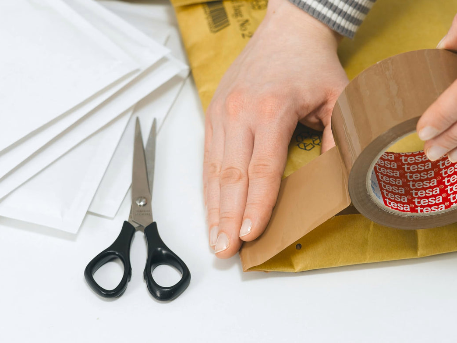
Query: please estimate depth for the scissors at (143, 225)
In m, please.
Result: About 0.530 m
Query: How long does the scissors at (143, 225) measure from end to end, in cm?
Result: About 11.3 cm
